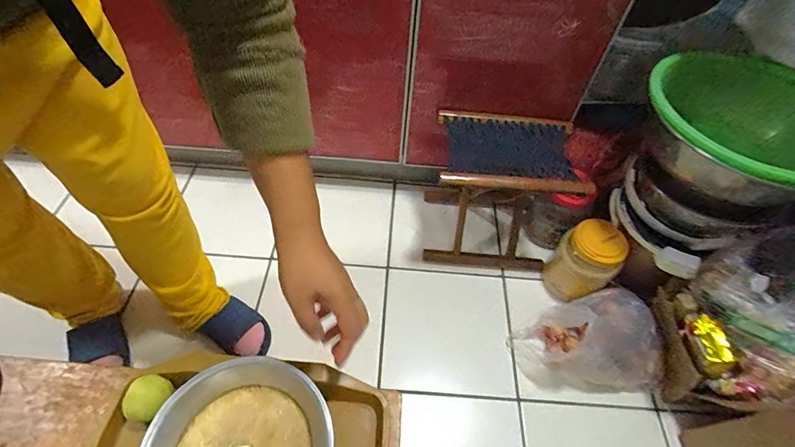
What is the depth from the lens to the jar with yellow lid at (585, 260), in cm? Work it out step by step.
Edges: (550, 295), (617, 228)
Actual size across the view: about 22.6 cm
Size in the image = sqrt((617 - 550)^2 + (295 - 228)^2) = 95 px
Focal length: about 390 px
Depth = focal length * actual size / size in the image = 390 * 22.6 / 95 = 92.8 cm
